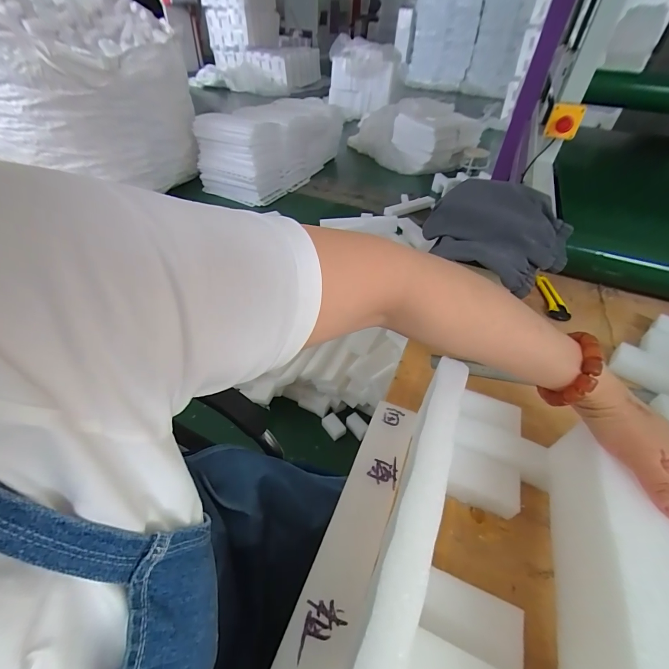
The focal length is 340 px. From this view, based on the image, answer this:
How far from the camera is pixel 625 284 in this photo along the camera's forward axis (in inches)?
26.70

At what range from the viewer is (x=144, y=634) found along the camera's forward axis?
15.8 cm

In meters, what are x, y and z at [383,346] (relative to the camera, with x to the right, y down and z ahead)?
(0.173, 0.042, 1.193)

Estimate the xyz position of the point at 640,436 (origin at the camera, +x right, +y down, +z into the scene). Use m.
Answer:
(0.254, 0.085, 0.278)

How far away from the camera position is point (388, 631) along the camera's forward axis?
0.652 feet

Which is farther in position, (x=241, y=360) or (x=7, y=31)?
(x=7, y=31)

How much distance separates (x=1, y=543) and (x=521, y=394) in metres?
0.545

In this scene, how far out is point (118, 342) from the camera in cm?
13.9

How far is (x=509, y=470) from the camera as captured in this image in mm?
370

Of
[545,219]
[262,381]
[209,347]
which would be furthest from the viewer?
[262,381]

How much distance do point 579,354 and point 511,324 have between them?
73mm

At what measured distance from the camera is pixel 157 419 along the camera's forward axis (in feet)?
0.542

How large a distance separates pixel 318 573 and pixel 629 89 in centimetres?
132.8

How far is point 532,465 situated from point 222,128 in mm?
2515

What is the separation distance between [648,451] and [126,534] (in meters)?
0.371

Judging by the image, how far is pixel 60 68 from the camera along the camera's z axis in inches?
67.40

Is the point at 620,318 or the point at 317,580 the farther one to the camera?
the point at 620,318

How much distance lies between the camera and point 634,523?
0.254 m

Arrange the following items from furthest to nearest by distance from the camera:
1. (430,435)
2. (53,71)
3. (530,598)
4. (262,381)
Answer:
1. (53,71)
2. (262,381)
3. (530,598)
4. (430,435)

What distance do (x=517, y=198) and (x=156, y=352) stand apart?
687mm

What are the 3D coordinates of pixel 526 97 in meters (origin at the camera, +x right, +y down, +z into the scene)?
(1.022, -1.264, 1.789)

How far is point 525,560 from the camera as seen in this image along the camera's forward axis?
34.1 centimetres

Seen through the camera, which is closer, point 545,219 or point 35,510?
point 35,510
